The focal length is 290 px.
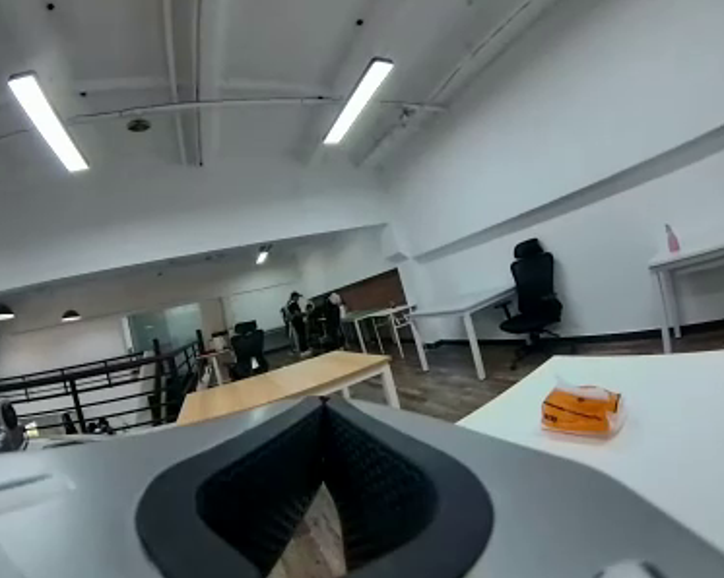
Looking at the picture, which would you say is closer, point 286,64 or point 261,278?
point 286,64

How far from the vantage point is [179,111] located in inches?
81.22

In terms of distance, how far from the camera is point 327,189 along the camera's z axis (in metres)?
3.669

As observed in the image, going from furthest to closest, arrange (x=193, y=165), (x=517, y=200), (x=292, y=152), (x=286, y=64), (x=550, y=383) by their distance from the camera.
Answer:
(x=292, y=152), (x=193, y=165), (x=517, y=200), (x=286, y=64), (x=550, y=383)

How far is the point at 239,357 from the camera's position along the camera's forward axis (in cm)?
342.7

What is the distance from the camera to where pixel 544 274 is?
246.3cm

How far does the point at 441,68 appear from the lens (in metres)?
2.396

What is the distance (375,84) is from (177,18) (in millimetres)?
1548

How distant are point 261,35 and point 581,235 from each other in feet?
10.081

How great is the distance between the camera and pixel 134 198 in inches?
101.33

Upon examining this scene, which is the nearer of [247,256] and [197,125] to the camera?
[197,125]

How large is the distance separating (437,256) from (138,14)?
390.5cm

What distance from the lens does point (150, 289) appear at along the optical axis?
15.572 ft

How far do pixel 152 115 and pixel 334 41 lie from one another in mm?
1881

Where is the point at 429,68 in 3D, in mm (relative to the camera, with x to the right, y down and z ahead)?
(707, -2108, 2367)

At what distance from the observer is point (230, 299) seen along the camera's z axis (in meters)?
5.129

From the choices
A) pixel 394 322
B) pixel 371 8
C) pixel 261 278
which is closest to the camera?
pixel 371 8

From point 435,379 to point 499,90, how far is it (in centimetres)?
286.2

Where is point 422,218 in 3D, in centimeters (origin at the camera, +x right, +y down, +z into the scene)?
(78.6, -90.3, 368.2)

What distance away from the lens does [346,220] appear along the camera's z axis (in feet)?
12.313

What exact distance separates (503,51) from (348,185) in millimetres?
2440

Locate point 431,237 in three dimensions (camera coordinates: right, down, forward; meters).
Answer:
(0.891, -0.642, 3.641)

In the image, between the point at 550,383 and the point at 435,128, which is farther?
the point at 435,128
